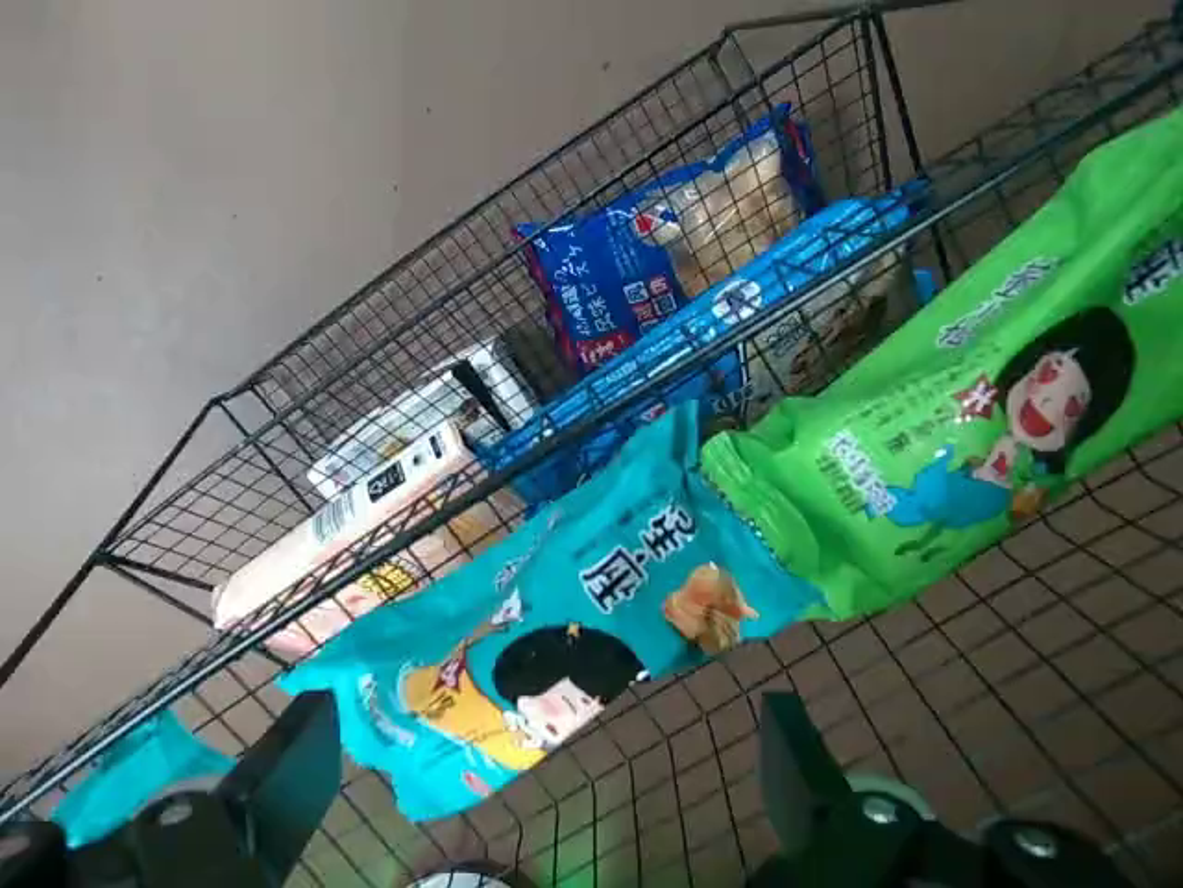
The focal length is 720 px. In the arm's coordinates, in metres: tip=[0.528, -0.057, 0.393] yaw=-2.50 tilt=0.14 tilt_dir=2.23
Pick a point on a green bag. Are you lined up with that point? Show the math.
Green bag: at (1041, 365)
Going straight down, the gripper lands at: (554, 698)
Error right in the image ≈ 0.092 m
Error up in the image ≈ 0.073 m
Image right, in the arm's axes = (cos(yaw), sin(yaw)) = (cos(-2.50), sin(-2.50)) = (-0.801, -0.598)
Image up, in the arm's axes = (-sin(yaw), cos(yaw)) = (0.598, -0.801)
Move = error right · image right + error up · image up = 0.092 · (-0.801, -0.598) + 0.073 · (0.598, -0.801) = (-0.030, -0.113) m
Target = tip + move = (0.528, -0.057) + (-0.030, -0.113) = (0.498, -0.170) m
Distance to move = √((-0.030)² + (-0.113)²) = 0.117 m
Lined up (within 0.02 m)? 0.117 ≥ 0.02, so no
